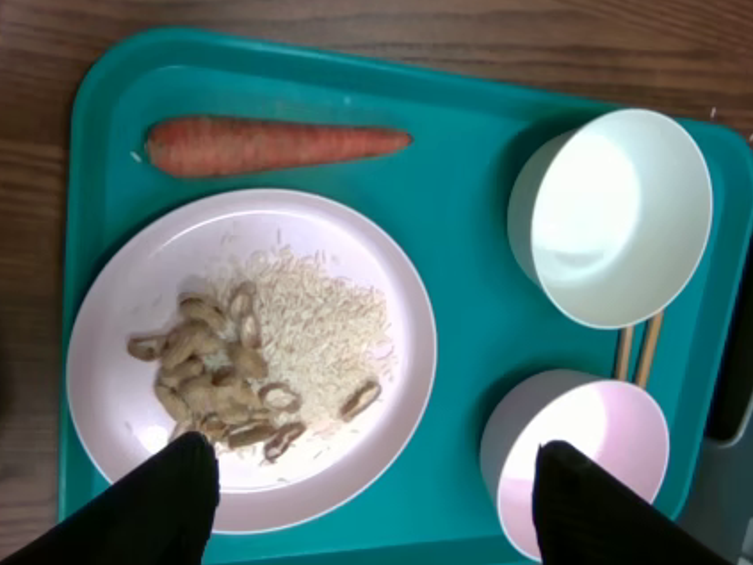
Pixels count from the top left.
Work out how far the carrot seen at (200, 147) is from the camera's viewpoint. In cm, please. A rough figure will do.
26cm

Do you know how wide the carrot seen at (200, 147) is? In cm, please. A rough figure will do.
2cm

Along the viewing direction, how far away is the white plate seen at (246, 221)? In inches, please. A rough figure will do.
11in

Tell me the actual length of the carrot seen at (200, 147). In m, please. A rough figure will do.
0.12m

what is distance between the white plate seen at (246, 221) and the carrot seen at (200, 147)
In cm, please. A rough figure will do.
5cm

